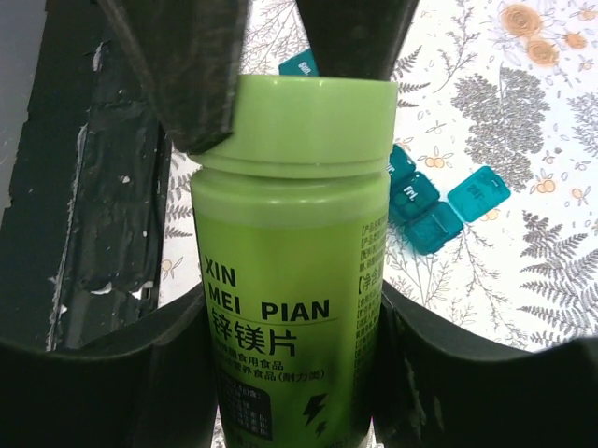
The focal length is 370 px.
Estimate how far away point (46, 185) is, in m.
0.30
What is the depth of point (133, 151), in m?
0.32
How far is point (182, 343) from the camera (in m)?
0.08
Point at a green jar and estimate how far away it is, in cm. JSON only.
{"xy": [290, 280], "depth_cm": 7.7}
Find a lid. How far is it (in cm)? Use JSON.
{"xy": [297, 121], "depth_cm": 6.6}
